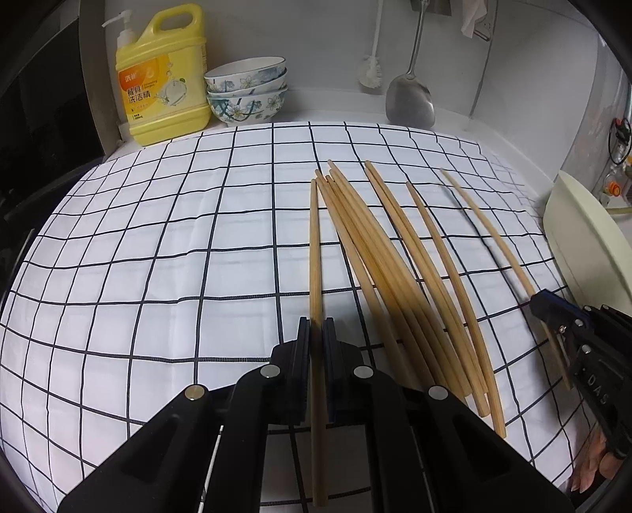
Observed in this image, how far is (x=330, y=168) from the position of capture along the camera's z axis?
23.1 cm

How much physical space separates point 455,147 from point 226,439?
0.40 metres

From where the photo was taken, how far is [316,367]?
0.377 ft

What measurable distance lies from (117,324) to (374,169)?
10.26 inches

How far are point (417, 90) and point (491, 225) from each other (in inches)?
9.97

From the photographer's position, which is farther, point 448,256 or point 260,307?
point 448,256

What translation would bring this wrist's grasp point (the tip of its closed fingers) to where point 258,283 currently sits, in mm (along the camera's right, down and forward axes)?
(-35, -22, 14)

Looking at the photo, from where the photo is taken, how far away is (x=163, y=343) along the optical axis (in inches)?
4.48

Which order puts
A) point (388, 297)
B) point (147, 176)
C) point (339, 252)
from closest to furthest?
point (388, 297) → point (339, 252) → point (147, 176)

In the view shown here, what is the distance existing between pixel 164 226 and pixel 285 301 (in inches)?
4.87

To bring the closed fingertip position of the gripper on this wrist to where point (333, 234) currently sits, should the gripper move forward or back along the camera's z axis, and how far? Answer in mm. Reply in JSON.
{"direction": "forward", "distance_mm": 44}

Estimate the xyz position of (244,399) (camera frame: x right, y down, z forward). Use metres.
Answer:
(-0.020, 0.039, 0.060)

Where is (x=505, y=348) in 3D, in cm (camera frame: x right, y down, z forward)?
(13.0, 5.9, 12.2)

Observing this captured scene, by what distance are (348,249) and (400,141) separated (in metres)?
0.21

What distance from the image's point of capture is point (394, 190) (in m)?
0.22

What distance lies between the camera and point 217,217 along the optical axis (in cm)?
17.8

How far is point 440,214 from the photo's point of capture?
20.1 cm

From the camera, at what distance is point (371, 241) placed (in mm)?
166

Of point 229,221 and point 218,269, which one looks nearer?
point 218,269

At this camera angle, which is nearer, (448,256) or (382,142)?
(448,256)

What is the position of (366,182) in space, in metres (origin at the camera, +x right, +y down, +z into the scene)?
(0.048, -0.077, 0.219)

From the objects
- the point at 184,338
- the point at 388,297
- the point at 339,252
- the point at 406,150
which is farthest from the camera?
the point at 406,150

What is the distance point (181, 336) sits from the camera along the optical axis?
0.387 ft

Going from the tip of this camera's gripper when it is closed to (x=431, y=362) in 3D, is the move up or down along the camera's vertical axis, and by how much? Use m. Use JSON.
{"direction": "down", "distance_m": 0.019}

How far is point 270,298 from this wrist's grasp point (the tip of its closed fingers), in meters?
0.03

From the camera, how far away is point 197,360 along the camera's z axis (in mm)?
111

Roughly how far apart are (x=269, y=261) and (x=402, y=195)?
0.14m
